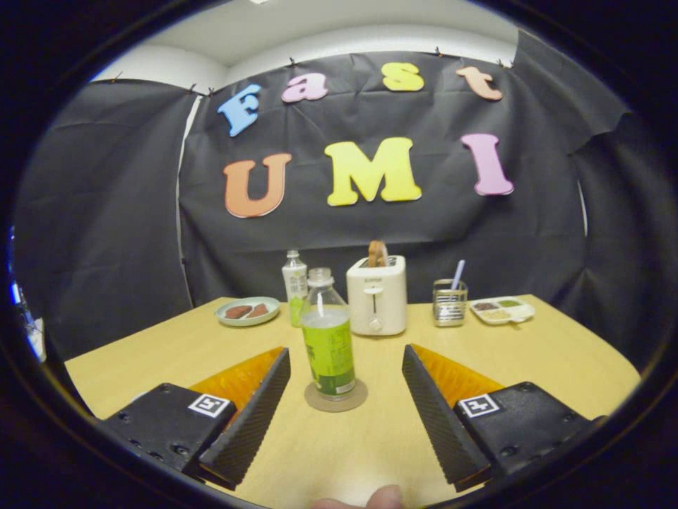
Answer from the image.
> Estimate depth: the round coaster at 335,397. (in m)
0.241 m
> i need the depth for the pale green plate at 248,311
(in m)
0.578 m
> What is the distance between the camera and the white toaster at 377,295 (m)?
0.429 m
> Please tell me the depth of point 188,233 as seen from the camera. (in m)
0.875 m
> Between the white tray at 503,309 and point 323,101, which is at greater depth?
Point 323,101
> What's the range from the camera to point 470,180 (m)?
0.612 m
